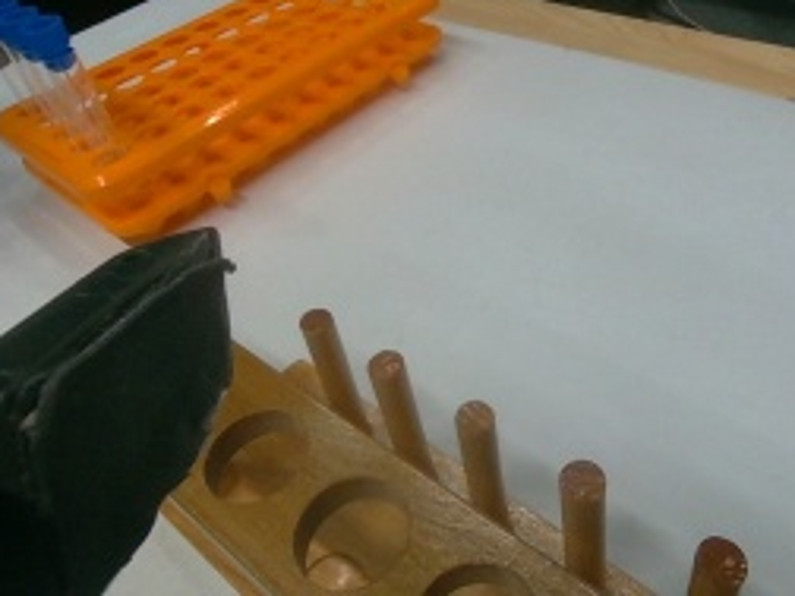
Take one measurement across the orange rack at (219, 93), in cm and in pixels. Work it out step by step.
True size ≈ 23.6 cm
Opposite edges: (53, 186), (434, 4)
Size in pixels = sqrt((434 - 53)^2 + (186 - 4)^2) = 422 px
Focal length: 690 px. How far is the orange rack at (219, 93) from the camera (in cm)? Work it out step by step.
Depth = focal length * true size / size in pixels = 690 * 23.6 / 422 = 38.6 cm
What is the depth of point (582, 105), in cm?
40.1
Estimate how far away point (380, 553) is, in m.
0.145
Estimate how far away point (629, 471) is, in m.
0.227
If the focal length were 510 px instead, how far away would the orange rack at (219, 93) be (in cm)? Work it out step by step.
Depth = focal length * true size / size in pixels = 510 * 23.6 / 422 = 28.5 cm
